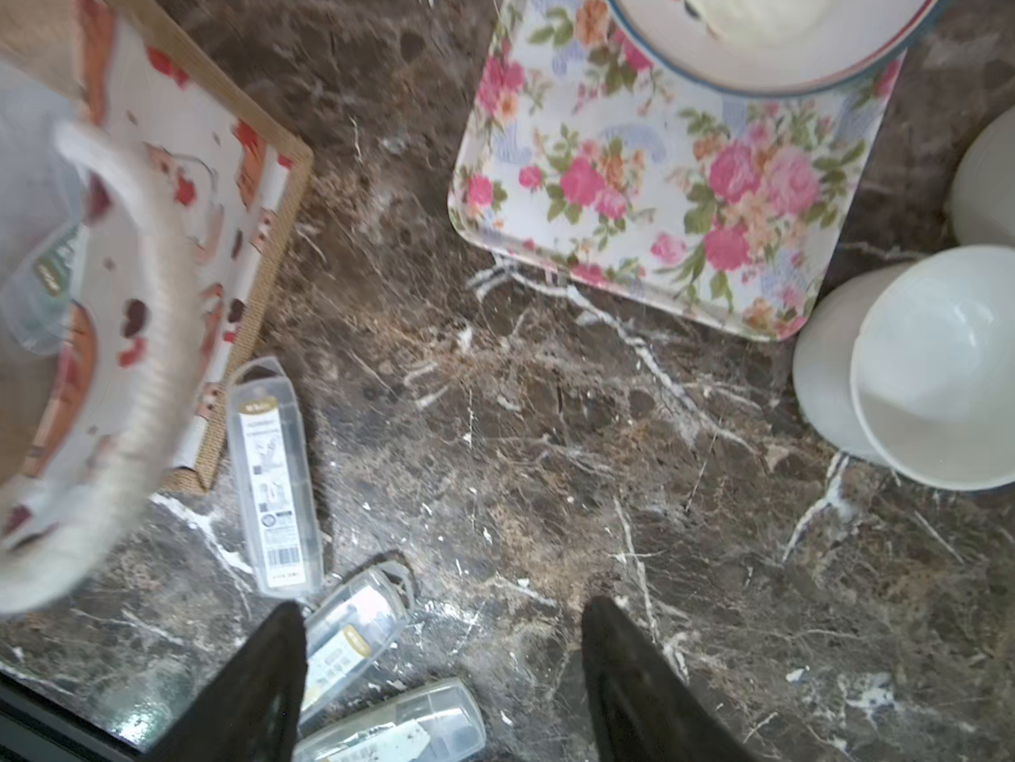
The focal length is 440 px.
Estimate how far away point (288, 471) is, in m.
0.269
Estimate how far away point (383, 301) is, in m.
0.278
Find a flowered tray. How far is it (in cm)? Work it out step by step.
Pixel: (661, 187)
Edges: (476, 97), (848, 205)
Span in pixels = sqrt((848 - 476)^2 + (205 - 97)^2) = 387 px
Actual span: about 21.4 cm
Distance = focal length * actual span / span in pixels = 440 * 21.4 / 387 = 24.3 cm
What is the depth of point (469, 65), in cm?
26.8
